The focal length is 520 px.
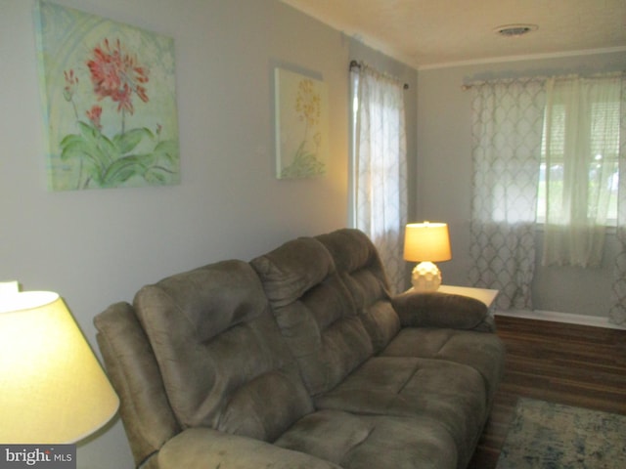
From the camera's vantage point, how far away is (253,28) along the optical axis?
8.67 feet

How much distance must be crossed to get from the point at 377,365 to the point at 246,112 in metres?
1.42

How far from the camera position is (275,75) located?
110 inches

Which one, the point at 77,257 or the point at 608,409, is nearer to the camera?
the point at 77,257

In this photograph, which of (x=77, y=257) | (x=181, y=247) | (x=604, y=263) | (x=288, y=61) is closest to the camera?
(x=77, y=257)

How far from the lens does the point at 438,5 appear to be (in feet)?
10.2

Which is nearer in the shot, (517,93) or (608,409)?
(608,409)

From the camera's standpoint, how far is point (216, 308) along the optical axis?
1.89 m

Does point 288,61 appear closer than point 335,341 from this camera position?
No

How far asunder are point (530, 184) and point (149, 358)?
13.1 ft

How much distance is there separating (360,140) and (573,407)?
217 centimetres

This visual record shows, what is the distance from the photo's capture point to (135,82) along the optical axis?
1979 mm

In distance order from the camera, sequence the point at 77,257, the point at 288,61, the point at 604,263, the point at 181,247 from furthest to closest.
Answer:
the point at 604,263 > the point at 288,61 > the point at 181,247 > the point at 77,257

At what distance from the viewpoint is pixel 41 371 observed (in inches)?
43.7

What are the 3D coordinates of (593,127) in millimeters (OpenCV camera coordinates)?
(2368, -905, 4402)

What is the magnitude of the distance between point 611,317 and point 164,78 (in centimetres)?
421

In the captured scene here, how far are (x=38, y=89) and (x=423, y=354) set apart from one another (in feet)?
6.89

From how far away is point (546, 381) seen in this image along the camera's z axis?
3467mm

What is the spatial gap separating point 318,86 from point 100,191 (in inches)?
67.2

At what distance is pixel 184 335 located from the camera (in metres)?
1.74

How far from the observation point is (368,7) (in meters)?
3.11

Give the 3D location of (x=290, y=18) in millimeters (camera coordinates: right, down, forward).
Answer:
(-125, -1229, 2955)

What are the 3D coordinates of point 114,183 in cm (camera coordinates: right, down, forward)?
(-72, -19, 191)
